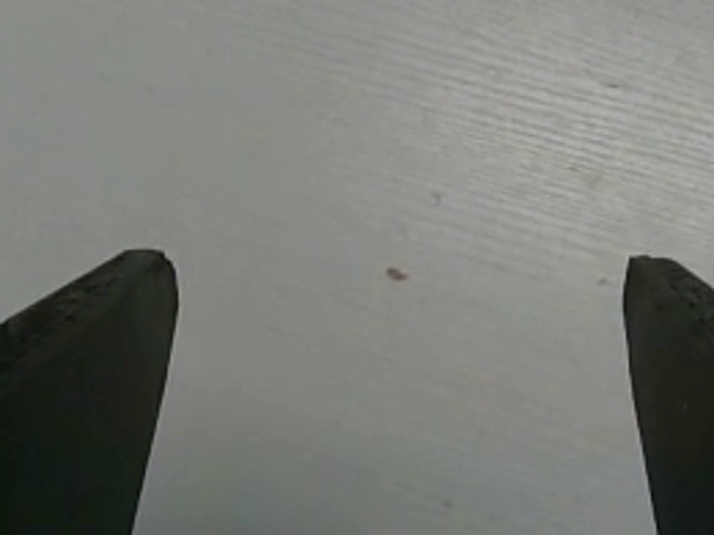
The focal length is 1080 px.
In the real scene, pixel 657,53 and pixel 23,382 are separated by 32 centimetres, point to point.
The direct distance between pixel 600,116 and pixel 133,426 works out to 27 centimetres.
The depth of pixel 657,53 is 37 centimetres.
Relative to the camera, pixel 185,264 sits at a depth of 39 centimetres.
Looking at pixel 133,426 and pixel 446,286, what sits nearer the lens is pixel 133,426.
